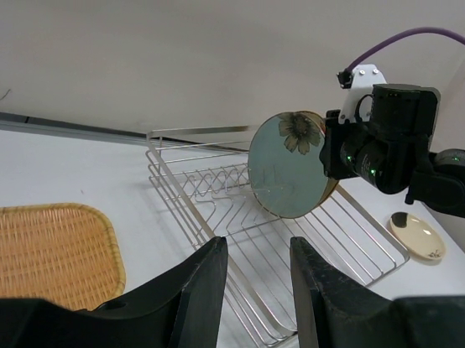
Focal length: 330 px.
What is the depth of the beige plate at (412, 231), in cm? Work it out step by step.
Actual size ≈ 15.0 cm
Edge pixels: (393, 214), (441, 257)
Size in the image = √((441 − 393)² + (257 − 214)²) = 64 px
Distance = focal length × actual size / size in the image = 330 × 15.0 / 64 = 77.3 cm
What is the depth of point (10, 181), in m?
0.499
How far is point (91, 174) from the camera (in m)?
0.574
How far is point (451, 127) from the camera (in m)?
0.939
